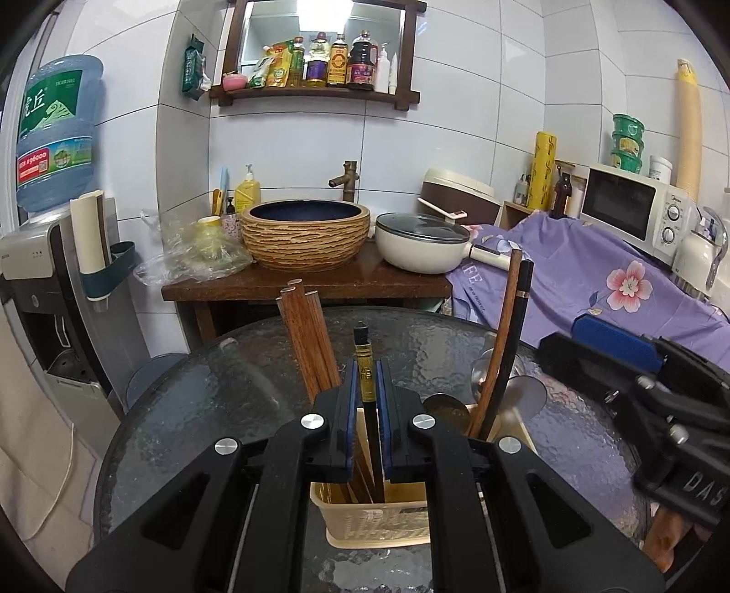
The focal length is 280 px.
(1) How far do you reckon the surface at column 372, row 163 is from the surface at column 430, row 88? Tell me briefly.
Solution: Estimated: 407 mm.
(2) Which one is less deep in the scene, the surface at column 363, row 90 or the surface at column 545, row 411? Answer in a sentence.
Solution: The surface at column 545, row 411 is the nearer one.
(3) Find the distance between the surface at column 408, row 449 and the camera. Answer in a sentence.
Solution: It's about 70 mm away.
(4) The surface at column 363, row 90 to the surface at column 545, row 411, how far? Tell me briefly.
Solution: Looks like 1006 mm.
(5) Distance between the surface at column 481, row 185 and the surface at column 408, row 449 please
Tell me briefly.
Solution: Roughly 1029 mm.
